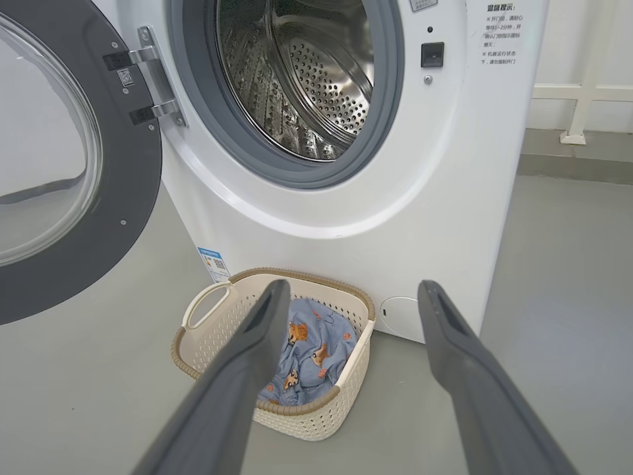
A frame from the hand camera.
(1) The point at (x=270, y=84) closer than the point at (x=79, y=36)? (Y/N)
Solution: N
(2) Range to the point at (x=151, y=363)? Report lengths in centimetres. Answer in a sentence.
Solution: In this image, the depth of the point at (x=151, y=363) is roughly 63.9 centimeters.
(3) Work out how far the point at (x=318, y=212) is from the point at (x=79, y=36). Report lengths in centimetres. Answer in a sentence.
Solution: Measured point to point, the point at (x=318, y=212) and the point at (x=79, y=36) are 35.5 centimeters apart.
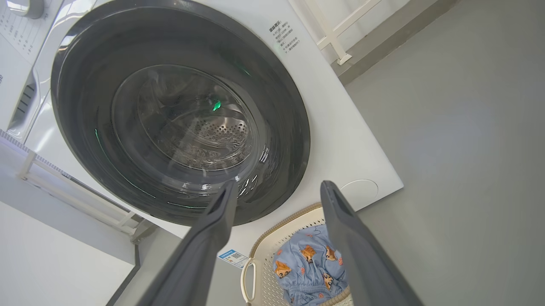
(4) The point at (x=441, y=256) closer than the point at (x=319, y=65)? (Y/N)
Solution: N
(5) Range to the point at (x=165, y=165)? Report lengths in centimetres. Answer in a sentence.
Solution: In this image, the depth of the point at (x=165, y=165) is roughly 48.7 centimeters.
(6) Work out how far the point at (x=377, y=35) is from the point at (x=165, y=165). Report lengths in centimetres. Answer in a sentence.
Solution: Measured point to point, the point at (x=377, y=35) and the point at (x=165, y=165) are 119.5 centimeters apart.
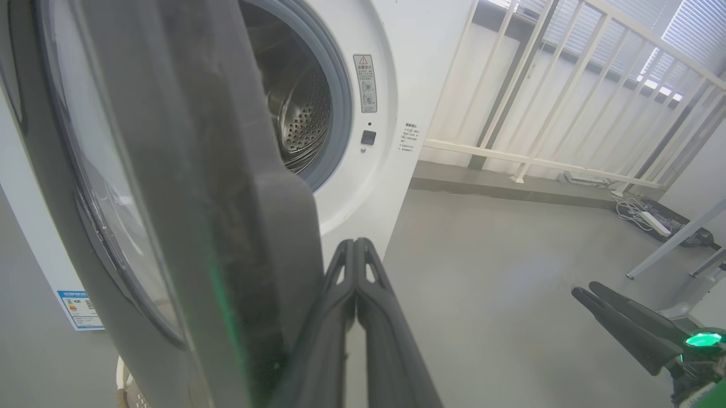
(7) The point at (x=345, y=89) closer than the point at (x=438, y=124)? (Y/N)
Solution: Y
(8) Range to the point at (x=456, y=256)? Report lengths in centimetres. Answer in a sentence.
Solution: In this image, the depth of the point at (x=456, y=256) is roughly 100.6 centimeters.
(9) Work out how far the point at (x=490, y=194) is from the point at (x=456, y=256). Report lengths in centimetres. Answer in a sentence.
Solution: Measured point to point, the point at (x=490, y=194) and the point at (x=456, y=256) are 72.1 centimeters apart.
